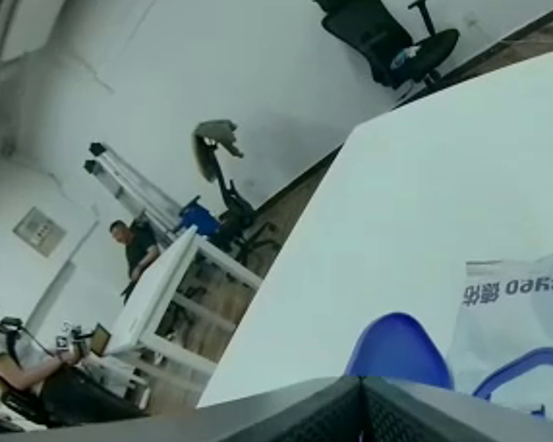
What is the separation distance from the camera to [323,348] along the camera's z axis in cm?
27.4

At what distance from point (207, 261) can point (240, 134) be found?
152.9 cm

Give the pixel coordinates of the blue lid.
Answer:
(393, 348)

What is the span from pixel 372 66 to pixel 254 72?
3.218ft

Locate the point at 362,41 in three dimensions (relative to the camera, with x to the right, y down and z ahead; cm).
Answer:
(51.4, -122.6, 173.1)

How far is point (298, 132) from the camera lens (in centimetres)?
254.2

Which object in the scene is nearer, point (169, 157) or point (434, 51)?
point (434, 51)

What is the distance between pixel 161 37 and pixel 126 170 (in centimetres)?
147.0

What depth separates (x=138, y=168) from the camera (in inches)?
125.77

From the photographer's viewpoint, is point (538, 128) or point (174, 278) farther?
point (174, 278)

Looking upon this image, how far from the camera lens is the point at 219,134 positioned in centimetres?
214.2

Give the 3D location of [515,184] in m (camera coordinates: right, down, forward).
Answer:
(0.215, -0.037, 0.206)

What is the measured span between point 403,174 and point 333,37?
2.099 meters

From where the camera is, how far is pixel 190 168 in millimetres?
3051

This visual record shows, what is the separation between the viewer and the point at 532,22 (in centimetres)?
139.7

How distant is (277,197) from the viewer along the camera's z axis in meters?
3.061

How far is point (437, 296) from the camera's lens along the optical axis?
8.16 inches

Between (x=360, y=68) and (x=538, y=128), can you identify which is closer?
(x=538, y=128)
